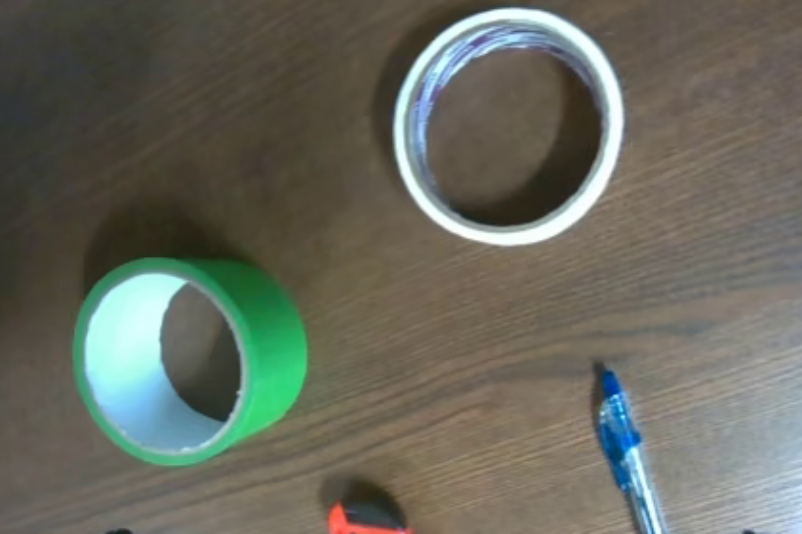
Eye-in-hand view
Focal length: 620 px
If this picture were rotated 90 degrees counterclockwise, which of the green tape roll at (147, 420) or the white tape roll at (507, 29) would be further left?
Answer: The white tape roll.
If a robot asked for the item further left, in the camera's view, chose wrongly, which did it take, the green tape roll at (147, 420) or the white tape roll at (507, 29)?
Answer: The white tape roll.
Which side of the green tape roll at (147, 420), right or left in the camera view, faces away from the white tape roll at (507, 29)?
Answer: Left.
